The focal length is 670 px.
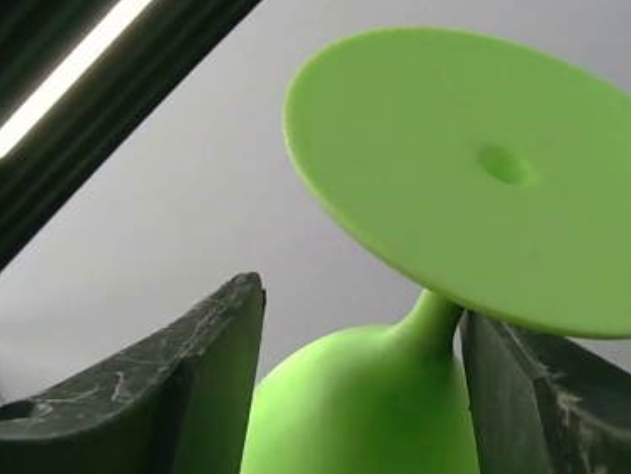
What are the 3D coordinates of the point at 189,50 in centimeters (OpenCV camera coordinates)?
(-57.8, -86.1, 308.8)

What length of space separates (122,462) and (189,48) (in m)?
3.190

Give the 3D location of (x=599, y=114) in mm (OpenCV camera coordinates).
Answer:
(53, -23, 119)

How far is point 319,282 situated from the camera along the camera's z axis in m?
0.799

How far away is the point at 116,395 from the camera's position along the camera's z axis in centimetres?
8.3

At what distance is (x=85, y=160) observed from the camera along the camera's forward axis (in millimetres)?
3167

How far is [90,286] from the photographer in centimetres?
92.1

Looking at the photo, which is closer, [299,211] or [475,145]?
[475,145]

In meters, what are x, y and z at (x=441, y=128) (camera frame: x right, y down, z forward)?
(0.021, -0.018, 0.109)

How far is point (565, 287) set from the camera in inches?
3.48

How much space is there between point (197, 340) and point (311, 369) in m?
0.040

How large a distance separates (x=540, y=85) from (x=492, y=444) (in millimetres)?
66

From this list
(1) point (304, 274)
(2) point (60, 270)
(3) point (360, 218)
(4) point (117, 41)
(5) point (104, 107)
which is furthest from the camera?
(5) point (104, 107)

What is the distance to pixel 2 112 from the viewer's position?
2722 mm

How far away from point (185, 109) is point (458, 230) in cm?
81.5

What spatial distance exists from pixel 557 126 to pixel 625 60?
2.205ft

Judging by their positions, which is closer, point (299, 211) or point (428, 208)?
point (428, 208)

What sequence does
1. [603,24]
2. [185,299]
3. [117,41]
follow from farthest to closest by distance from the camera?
[117,41]
[185,299]
[603,24]

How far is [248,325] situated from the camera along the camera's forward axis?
5.16 inches

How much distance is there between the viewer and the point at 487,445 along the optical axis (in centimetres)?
11.1

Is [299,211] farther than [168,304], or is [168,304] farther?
[168,304]

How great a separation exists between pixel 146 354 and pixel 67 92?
2968 mm

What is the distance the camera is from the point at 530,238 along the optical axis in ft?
0.310
